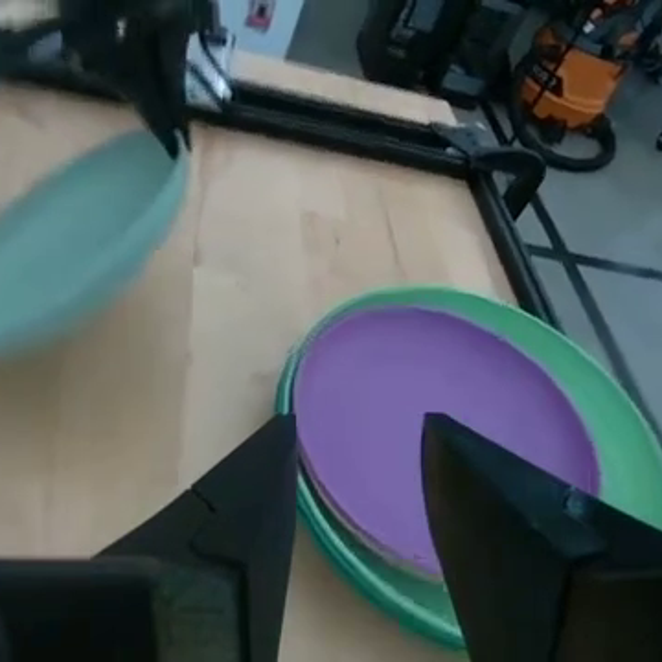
1. Find: distance between gripper tips and the green plate @ x=640, y=493. Use inches.
13.0 inches
2. How far is the teal plate @ x=57, y=256 laterally from where the fingertips are in inches?
left: 6.2 inches
3. How far does the hand have to reach forward to get level with the teal plate @ x=57, y=256 in inches?
10.2 inches
